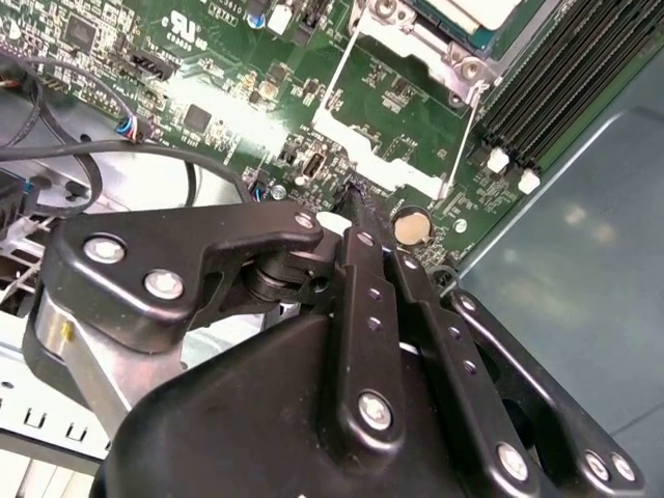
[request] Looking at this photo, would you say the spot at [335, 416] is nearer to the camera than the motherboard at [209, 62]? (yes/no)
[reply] yes
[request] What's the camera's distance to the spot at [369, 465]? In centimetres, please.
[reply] The camera is 6cm from the spot at [369, 465].
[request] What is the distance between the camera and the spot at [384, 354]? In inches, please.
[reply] I'd estimate 3in.
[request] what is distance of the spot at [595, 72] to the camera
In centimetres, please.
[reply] Around 19cm.
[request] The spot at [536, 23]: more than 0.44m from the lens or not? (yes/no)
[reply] no
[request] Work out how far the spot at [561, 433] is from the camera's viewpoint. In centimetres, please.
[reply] Approximately 9cm.
